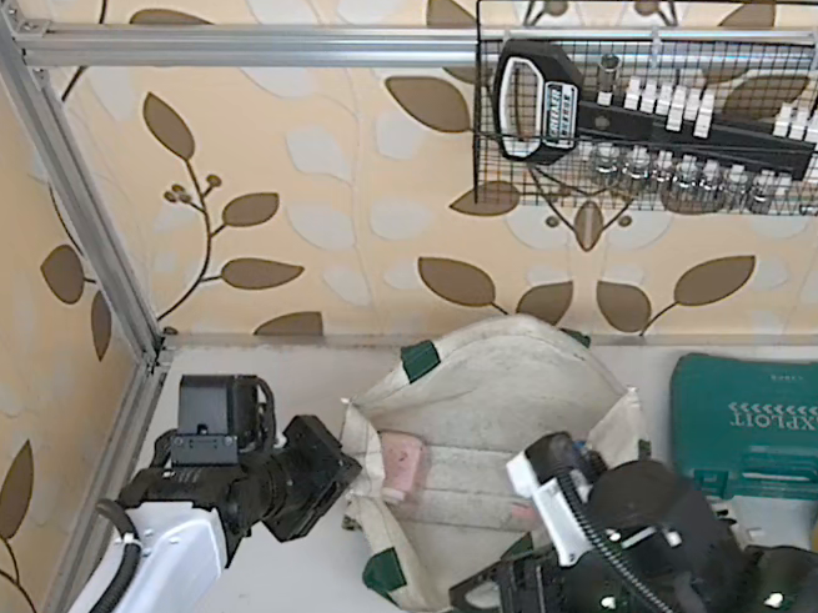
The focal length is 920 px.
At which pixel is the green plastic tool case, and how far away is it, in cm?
(752, 428), 106.7 cm
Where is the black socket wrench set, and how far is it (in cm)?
(622, 134), 86.7 cm
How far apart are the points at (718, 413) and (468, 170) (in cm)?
42.4
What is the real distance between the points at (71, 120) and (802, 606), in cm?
93.2
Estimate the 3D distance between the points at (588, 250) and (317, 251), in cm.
33.6
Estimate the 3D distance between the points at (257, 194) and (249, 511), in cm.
55.4
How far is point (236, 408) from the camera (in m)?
0.701
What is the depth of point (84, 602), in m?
0.524
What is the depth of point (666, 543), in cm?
53.1
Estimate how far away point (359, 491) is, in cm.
86.1
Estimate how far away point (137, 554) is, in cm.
55.0
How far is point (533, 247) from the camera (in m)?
1.142
